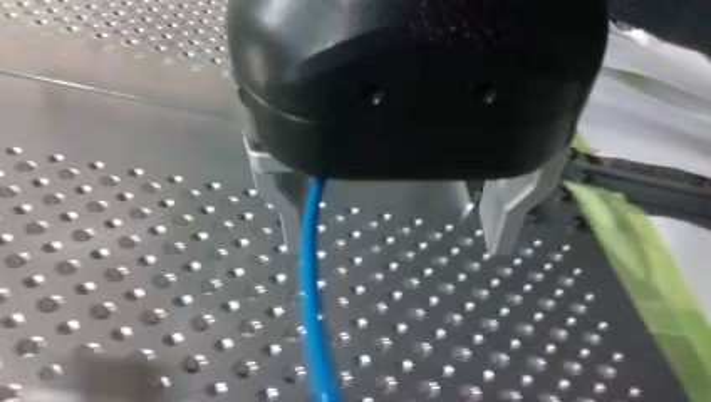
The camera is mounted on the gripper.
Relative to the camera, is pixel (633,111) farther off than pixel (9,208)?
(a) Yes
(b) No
a

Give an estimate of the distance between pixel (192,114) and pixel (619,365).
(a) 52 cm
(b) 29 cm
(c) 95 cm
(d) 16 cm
b

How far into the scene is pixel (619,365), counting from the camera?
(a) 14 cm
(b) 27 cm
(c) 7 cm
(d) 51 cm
b

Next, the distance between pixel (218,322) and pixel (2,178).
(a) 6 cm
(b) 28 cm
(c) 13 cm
c

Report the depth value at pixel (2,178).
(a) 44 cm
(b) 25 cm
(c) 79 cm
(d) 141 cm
b

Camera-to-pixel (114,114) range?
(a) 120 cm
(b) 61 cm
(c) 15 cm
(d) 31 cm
d

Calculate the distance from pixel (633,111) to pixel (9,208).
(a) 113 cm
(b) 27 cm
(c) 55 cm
c

